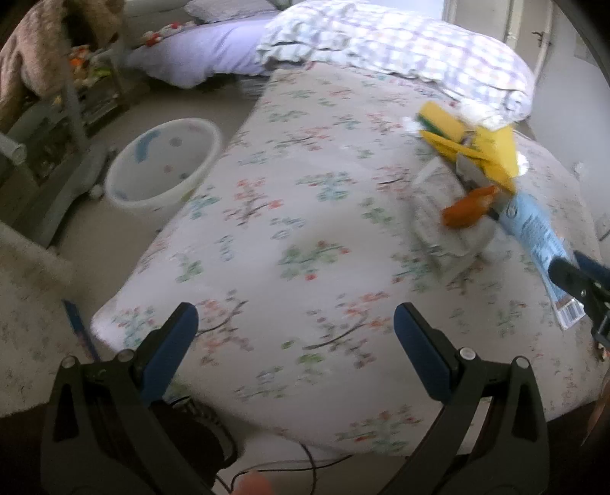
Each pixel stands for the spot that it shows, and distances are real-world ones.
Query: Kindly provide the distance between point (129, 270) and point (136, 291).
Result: 468 mm
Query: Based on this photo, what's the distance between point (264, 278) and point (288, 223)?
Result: 52 mm
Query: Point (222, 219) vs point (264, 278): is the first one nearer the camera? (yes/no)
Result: No
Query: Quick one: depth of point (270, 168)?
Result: 234 mm
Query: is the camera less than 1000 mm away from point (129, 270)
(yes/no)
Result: Yes
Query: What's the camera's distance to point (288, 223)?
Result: 197 mm
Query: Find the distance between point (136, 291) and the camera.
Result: 166 mm
